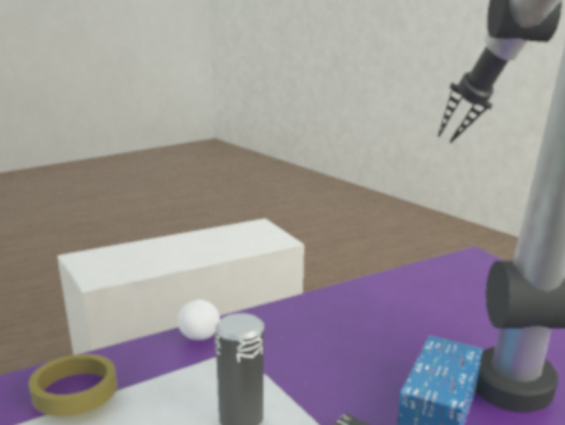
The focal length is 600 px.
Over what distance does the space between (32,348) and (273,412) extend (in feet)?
5.62

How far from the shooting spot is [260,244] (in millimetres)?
2072

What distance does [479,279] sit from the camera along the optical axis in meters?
1.08

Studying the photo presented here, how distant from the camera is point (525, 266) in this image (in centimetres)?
67.9

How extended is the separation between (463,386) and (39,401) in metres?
0.49

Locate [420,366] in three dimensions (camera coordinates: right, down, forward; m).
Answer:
(0.166, 0.186, 0.697)

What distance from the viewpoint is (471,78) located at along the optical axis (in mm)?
1065

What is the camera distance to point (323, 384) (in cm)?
78.5

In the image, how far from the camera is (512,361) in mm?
722

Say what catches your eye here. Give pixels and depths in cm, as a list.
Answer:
- box (438, 395): 64.4 cm
- can (240, 372): 66.4 cm

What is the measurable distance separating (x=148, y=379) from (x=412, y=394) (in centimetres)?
35.1

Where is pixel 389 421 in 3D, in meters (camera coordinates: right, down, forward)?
(0.130, 0.258, 0.711)

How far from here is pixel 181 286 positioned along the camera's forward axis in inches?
74.78

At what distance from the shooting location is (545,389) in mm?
710
